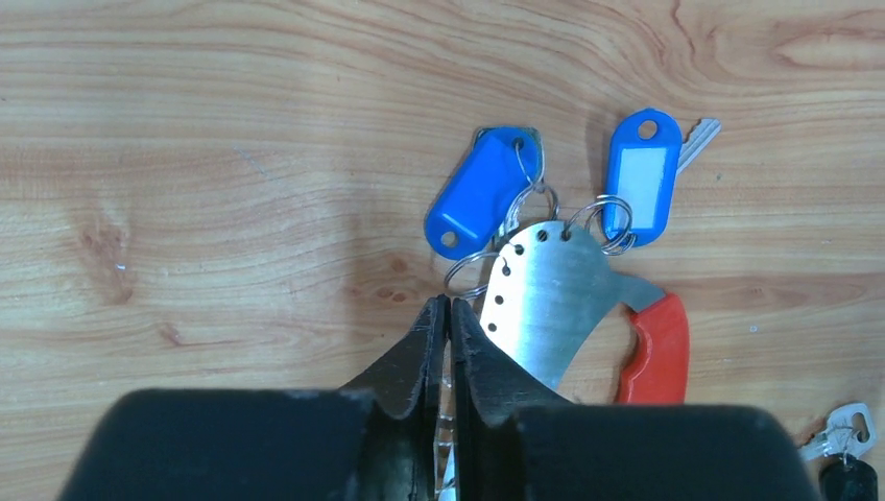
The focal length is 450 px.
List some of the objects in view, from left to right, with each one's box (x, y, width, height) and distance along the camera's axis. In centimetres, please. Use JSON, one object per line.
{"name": "blue key tag", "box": [425, 127, 117, 133], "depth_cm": 14.8}
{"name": "metal key holder", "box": [446, 196, 244, 207], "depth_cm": 15.8}
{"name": "metal key ring", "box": [504, 182, 56, 47], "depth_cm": 15.3}
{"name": "metal key ring", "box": [564, 195, 72, 61], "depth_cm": 16.2}
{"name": "blue key tag", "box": [602, 109, 81, 137], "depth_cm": 15.1}
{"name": "silver key", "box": [677, 118, 45, 57], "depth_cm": 16.2}
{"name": "silver key", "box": [799, 403, 79, 58], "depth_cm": 19.5}

